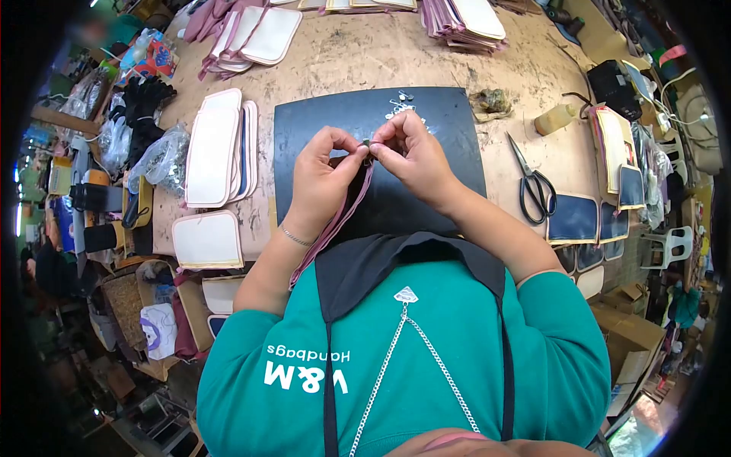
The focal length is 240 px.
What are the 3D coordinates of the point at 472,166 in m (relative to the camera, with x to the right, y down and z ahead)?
(0.192, -0.112, 0.408)

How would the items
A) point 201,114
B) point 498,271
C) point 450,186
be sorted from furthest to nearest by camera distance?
point 201,114 → point 450,186 → point 498,271

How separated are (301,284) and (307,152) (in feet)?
0.530

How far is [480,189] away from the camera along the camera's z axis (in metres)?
0.410

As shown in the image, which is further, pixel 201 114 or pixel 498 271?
pixel 201 114

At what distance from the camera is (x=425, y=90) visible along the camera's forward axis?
412mm

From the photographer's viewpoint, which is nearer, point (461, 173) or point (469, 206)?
point (469, 206)

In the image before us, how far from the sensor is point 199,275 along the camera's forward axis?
2.079 feet

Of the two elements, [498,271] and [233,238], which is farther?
[233,238]

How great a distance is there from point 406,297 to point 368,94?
0.382 metres

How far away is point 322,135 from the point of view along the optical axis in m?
0.245

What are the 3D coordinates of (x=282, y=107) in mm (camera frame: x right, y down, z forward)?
(-186, -246, 420)

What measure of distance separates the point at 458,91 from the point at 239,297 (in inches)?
21.85

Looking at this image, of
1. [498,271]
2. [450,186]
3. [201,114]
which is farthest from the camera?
[201,114]

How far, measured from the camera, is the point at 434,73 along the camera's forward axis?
0.430m

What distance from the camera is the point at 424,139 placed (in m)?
0.250

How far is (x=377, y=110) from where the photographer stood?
0.414 m

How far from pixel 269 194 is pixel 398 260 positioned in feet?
1.061

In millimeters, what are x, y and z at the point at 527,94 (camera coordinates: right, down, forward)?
(392, -330, 425)

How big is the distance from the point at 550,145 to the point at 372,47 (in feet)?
1.598

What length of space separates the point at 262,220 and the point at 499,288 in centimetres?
43.4

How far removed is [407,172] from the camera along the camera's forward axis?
0.876ft

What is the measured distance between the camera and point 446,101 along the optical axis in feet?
1.344
